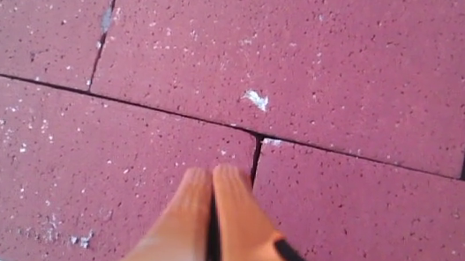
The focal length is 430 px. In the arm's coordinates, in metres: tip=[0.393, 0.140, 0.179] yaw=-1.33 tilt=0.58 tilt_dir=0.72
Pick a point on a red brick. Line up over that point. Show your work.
Red brick: pixel (42, 167)
Where the gripper would land: (282, 173)
Gap right in the image ≈ -0.165 m
Gap up in the image ≈ -0.001 m
Image right, in the arm's axes = (cos(yaw), sin(yaw)) = (cos(-1.33), sin(-1.33)) = (0.238, -0.971)
Image up, in the arm's axes = (-sin(yaw), cos(yaw)) = (0.971, 0.238)
Move = gap right · image right + gap up · image up = -0.165 · (0.238, -0.971) + (-0.001) · (0.971, 0.238) = (-0.040, 0.160) m
Target = tip + move = (0.393, 0.140) + (-0.040, 0.160) = (0.353, 0.300) m
Distance to move = √((-0.040)² + 0.160²) = 0.165 m
Lined up before the move (within 0.02 m)? 0.165 ≥ 0.02, so no
